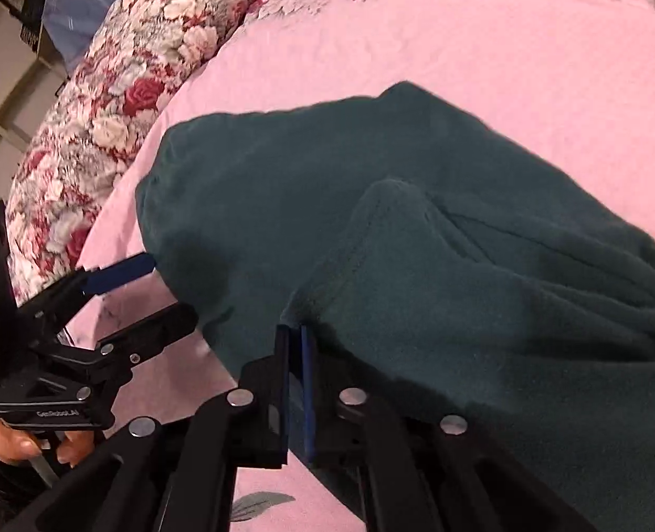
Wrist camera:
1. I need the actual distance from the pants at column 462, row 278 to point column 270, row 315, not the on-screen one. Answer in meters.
0.094 m
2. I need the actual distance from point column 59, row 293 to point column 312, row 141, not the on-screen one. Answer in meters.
0.206 m
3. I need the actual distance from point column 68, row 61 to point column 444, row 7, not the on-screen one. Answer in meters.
1.610 m
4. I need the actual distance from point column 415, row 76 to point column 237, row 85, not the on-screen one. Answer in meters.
0.233 m
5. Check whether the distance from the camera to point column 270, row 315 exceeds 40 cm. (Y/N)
N
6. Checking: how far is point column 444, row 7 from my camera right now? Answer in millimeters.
204 mm
